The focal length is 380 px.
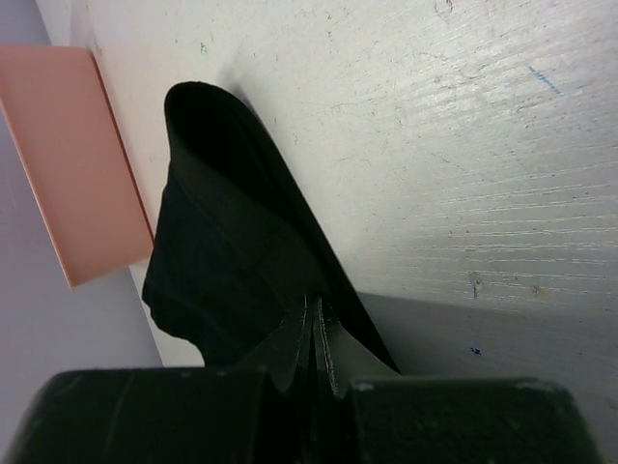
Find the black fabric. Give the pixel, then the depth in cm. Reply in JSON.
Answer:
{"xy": [221, 251], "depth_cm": 20.6}

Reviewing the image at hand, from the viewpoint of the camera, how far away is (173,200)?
0.229m

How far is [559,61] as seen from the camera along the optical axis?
0.067 m

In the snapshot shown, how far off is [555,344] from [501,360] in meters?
0.016

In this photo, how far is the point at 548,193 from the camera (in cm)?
7.5

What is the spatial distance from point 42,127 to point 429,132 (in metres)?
0.352

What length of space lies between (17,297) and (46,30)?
0.394m

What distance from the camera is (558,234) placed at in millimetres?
76

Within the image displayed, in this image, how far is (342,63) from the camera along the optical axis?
0.109 metres

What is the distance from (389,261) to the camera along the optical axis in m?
0.118

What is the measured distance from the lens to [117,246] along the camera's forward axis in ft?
1.174

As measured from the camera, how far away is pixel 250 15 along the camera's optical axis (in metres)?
0.137

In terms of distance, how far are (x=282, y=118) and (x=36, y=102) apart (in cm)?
29.4

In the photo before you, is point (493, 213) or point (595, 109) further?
point (493, 213)

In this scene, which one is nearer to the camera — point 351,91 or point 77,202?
point 351,91

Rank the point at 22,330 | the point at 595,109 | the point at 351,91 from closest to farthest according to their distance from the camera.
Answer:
the point at 595,109
the point at 351,91
the point at 22,330

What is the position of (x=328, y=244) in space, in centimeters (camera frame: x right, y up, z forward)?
(0.4, -0.2, 14.0)

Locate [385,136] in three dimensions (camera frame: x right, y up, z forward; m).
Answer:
(0.019, 0.028, 0.104)
